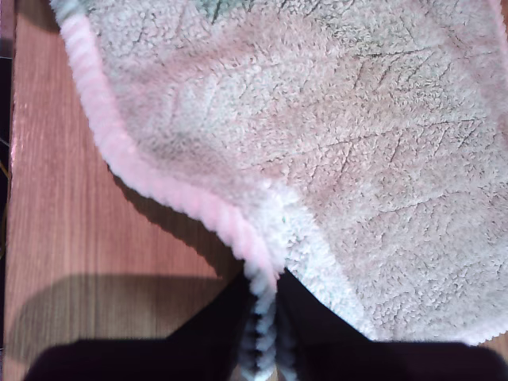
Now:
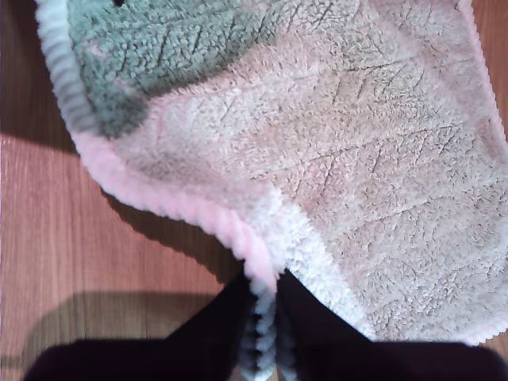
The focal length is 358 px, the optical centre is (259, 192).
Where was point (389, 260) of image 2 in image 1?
[401, 252]
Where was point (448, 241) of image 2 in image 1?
[462, 236]
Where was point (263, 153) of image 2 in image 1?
[281, 135]
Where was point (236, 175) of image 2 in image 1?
[251, 156]
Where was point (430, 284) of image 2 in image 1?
[441, 278]
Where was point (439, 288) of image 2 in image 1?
[449, 283]
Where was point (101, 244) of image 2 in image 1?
[115, 217]
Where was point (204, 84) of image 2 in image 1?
[223, 59]
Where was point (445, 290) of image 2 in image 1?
[455, 285]
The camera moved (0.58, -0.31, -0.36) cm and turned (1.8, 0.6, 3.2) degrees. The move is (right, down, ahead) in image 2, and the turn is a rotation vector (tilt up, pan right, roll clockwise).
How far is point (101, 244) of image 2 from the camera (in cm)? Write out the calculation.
Same point in image 1: (115, 217)
Lens distortion: small
Without the rotation = (115, 217) rotated by (-1.8, -0.6, -3.2) degrees = (112, 237)
Disparity in x = 112 - 101 = 11 px
Pixels from centre = 112 - 259 = -147 px
Depth = (focal length * move right - pixels from centre * move ahead) / disparity = (358 * 0.58 - (-147) * (-0.36)) / 11 = (207.64 - 52.92) / 11 = 154.72 / 11 = 14.1 cm
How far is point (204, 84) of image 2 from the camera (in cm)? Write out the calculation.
Same point in image 1: (223, 59)
Lens distortion: small
Without the rotation = (223, 59) rotated by (-1.8, -0.6, -3.2) degrees = (213, 74)
Disparity in y = 74 - 84 = -10 px
Pixels from centre = 74 - 192 = -118 px
Depth = (focal length * move down - pixels from centre * move ahead) / disparity = (358 * (-0.31) - (-118) * (-0.36)) / (-10) = (-110.98 - 42.48) / (-10) = -153.46 / (-10) = 15.3 cm
